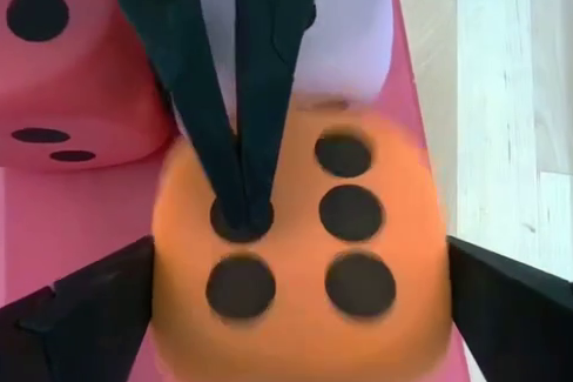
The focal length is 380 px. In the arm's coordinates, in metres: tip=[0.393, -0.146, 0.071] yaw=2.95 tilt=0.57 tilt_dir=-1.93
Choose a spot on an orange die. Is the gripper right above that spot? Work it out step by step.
Orange die: at (297, 255)
Spot straight below the gripper: (302, 253)
Error right in the picture: about -0.004 m
Error up in the picture: about -0.002 m
Picture right, in the arm's axes = (cos(yaw), sin(yaw)) = (cos(2.95), sin(2.95)) = (-0.982, 0.190)
Picture up, in the arm's axes = (-sin(yaw), cos(yaw)) = (-0.190, -0.982)
Move = error right * picture right + error up * picture up = -0.004 * (-0.982, 0.190) + (-0.002) * (-0.190, -0.982) = (0.004, 0.001) m
Goal = tip + move = (0.393, -0.146) + (0.004, 0.001) = (0.397, -0.145) m
Length of the move = sqrt(0.004^2 + 0.001^2) = 0.004 m
Lined up (within 0.02 m)? 0.004 < 0.02, so yes
